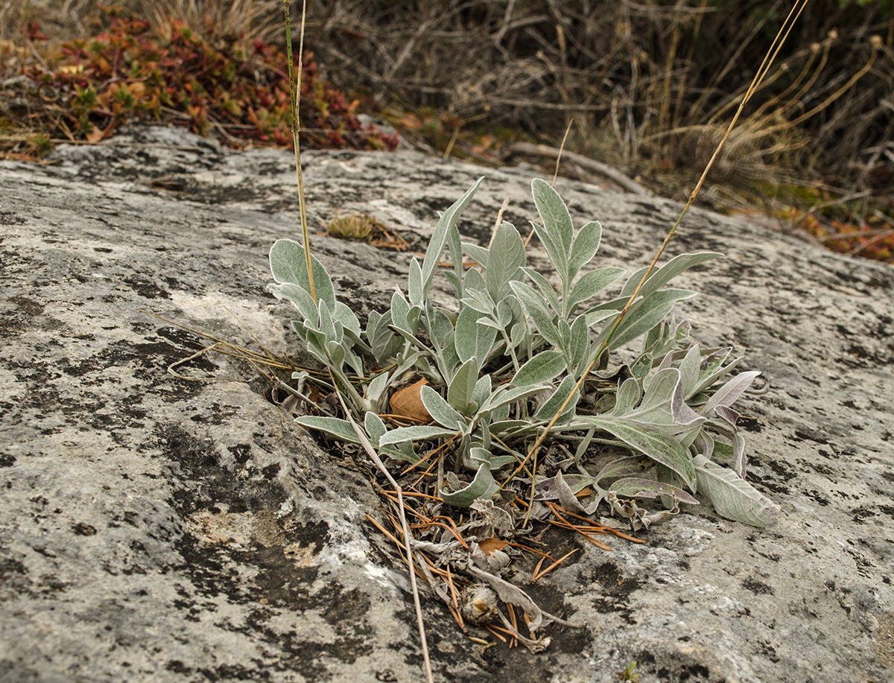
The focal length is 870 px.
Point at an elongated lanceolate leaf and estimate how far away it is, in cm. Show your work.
Pixel: (648, 443)
Opposite edges: (579, 415), (694, 469)
Size in pixels = sqrt((694 - 579)^2 + (469 - 415)^2) = 127 px
Real size ≈ 6.4 cm
Distance from the camera = focal length * real size / size in pixels = 870 * 6.4 / 127 = 43.8 cm
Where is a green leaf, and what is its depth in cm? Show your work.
Pixel: (442, 237)
Opposite edges: (422, 296), (479, 178)
Size in pixels = sqrt((479 - 422)^2 + (296 - 178)^2) = 131 px
Real size ≈ 7.3 cm
Distance from the camera = focal length * real size / size in pixels = 870 * 7.3 / 131 = 48.5 cm
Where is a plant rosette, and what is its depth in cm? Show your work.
Pixel: (537, 373)
Opposite edges: (269, 287), (777, 509)
Size in pixels = sqrt((777 - 269)^2 + (509 - 287)^2) = 554 px
Real size ≈ 30.3 cm
Distance from the camera = focal length * real size / size in pixels = 870 * 30.3 / 554 = 47.6 cm
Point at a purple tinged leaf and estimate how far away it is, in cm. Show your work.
Pixel: (731, 391)
Opposite edges: (703, 411), (758, 370)
Size in pixels = sqrt((758 - 703)^2 + (411 - 370)^2) = 69 px
Real size ≈ 3.5 cm
Distance from the camera = focal length * real size / size in pixels = 870 * 3.5 / 69 = 44.1 cm
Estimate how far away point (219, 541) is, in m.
0.384
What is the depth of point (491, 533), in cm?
42.9
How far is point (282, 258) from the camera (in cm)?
49.9
